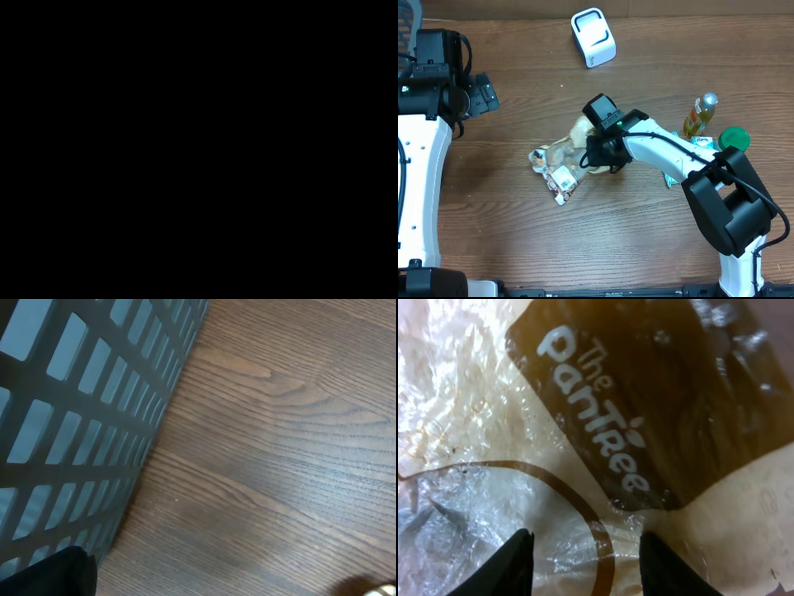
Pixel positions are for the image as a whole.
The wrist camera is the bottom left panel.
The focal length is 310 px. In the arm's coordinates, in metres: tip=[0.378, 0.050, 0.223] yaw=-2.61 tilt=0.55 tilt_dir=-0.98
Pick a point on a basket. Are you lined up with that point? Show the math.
Basket: at (47, 425)
Going straight down, the gripper lands at: (247, 509)
Offset right in the image ≈ -0.083 m
Offset up in the image ≈ 0.049 m
Image right, in the arm's axes = (cos(yaw), sin(yaw)) = (cos(-2.61), sin(-2.61)) = (-0.862, -0.507)
Image up, in the arm's axes = (-sin(yaw), cos(yaw)) = (0.507, -0.862)
Move = offset right × image right + offset up × image up = -0.083 × (-0.862, -0.507) + 0.049 × (0.507, -0.862) = (0.096, 0.000) m
Target = tip + move = (0.378, 0.050) + (0.096, 0.000) = (0.474, 0.050) m
Distance to move = √(0.096² + 0.000²) = 0.096 m
Lined up (within 0.02 m)? 0.096 ≥ 0.02, so no
